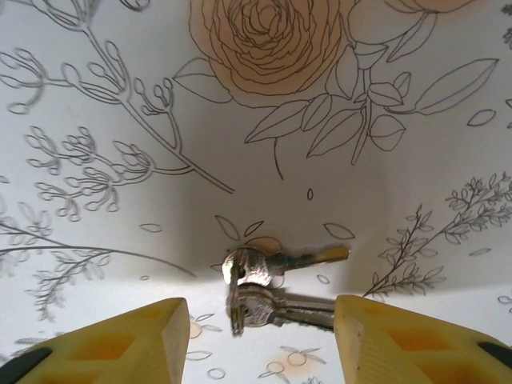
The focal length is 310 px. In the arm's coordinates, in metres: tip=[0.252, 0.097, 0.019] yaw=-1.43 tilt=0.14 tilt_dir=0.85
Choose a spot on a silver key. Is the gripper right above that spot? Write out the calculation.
Silver key: pixel (262, 267)
Where the gripper would land: (264, 290)
Gap right in the image ≈ -0.001 m
Gap up in the image ≈ 0.008 m
Image right, in the arm's axes = (cos(yaw), sin(yaw)) = (cos(-1.43), sin(-1.43)) = (0.140, -0.990)
Image up, in the arm's axes = (-sin(yaw), cos(yaw)) = (0.990, 0.140)
Move = gap right × image right + gap up × image up = -0.001 × (0.140, -0.990) + 0.008 × (0.990, 0.140) = (0.008, 0.002) m
New position = tip + move = (0.252, 0.097) + (0.008, 0.002) = (0.260, 0.099) m
Length of the move = √(0.008² + 0.002²) = 0.008 m
Lined up (within 0.02 m)? 0.008 < 0.02, so yes
